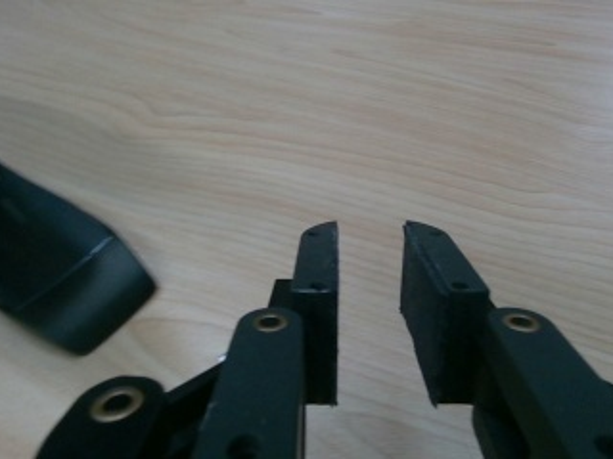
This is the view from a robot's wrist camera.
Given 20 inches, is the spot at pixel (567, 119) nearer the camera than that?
yes
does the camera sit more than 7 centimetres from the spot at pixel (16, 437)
yes
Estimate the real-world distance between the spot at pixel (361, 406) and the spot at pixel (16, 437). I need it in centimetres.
Approximately 11.4 centimetres.
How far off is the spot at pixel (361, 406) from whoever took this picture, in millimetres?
Somewhere near 136 millimetres.
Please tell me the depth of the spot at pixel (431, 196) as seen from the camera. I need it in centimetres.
The depth is 19.2 centimetres.
